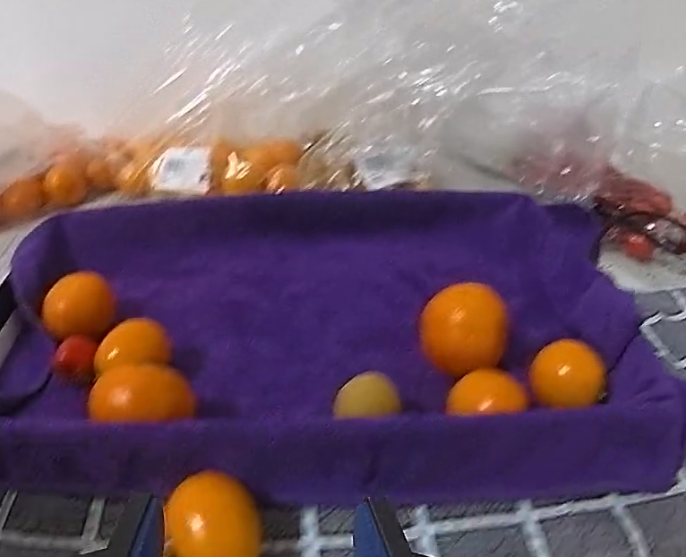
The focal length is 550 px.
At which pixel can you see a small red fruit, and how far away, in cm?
(75, 354), 23.4 cm

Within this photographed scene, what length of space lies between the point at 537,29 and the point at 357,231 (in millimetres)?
174

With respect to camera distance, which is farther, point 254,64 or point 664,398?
point 254,64

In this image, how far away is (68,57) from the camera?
0.470 metres

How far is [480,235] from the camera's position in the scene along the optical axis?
35.3 centimetres

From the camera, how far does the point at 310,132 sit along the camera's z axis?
441 millimetres

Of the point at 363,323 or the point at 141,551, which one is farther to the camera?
the point at 363,323

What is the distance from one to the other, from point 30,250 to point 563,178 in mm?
366

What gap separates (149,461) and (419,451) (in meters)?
0.097

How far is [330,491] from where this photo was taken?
188 millimetres

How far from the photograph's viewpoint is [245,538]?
0.521 feet

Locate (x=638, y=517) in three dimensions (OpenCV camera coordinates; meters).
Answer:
(0.123, 0.088, 0.184)

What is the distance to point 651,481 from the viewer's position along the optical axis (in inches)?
7.61

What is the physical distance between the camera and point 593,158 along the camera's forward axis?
1.216ft

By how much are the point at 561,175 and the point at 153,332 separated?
30.3cm

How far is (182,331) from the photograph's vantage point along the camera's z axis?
0.921 ft

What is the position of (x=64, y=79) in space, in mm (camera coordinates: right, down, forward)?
(-267, -212, 480)

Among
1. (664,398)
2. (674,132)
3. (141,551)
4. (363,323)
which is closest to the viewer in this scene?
(141,551)
